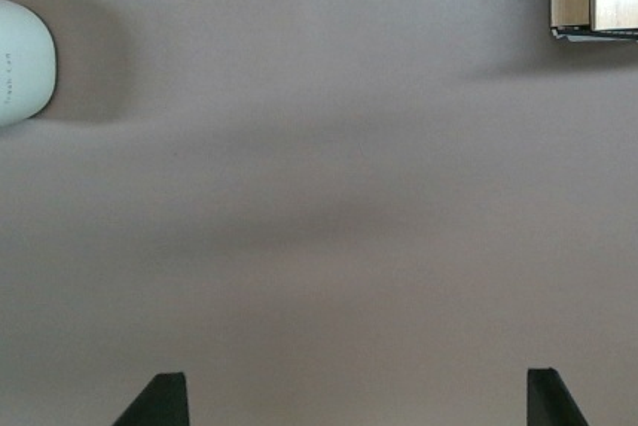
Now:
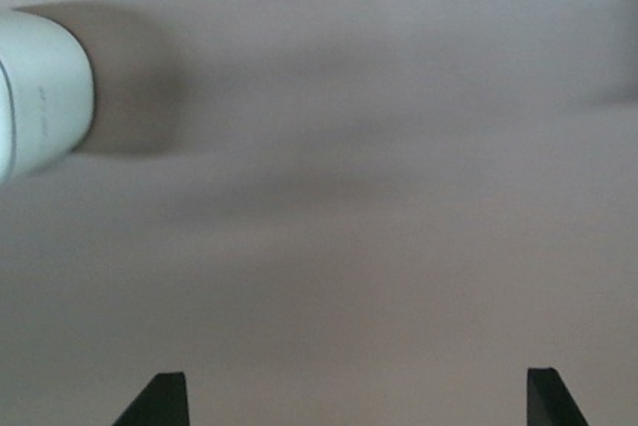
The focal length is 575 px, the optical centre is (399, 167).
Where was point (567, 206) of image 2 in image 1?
[456, 167]
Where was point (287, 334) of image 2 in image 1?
[220, 284]
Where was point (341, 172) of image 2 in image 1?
[264, 137]
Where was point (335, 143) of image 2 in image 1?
[258, 112]
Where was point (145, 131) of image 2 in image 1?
[99, 102]
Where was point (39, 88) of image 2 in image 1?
[6, 54]
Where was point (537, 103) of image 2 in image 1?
[426, 78]
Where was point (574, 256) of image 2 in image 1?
[465, 213]
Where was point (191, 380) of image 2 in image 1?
[135, 328]
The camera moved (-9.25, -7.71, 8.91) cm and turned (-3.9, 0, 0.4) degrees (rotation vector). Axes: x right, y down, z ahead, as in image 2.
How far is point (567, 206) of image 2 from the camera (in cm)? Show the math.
Same point in image 1: (456, 167)
Lens distortion: small
Corrected for the turn = (456, 167) rotated by (3.9, 0, -0.4) degrees = (456, 127)
Shift in x = 456 - 567 = -111 px
Pixels from centre = 456 - 399 = 57 px
Depth = (focal length · move right - pixels from centre · move ahead) / shift = (575 · (-9.25) - 57 · 8.91) / (-111) = (-5318.75 - 507.87) / (-111) = -5826.62 / (-111) = 52.5 cm
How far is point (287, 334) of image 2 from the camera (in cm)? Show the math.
Same point in image 1: (220, 284)
Lens distortion: small
Corrected for the turn = (220, 284) rotated by (3.9, 0, -0.4) degrees = (223, 245)
Shift in y = 245 - 334 = -89 px
Pixels from centre = 245 - 167 = 78 px
Depth = (focal length · move down - pixels from centre · move ahead) / shift = (575 · (-7.71) - 78 · 8.91) / (-89) = (-4433.25 - 694.98) / (-89) = -5128.23 / (-89) = 57.6 cm
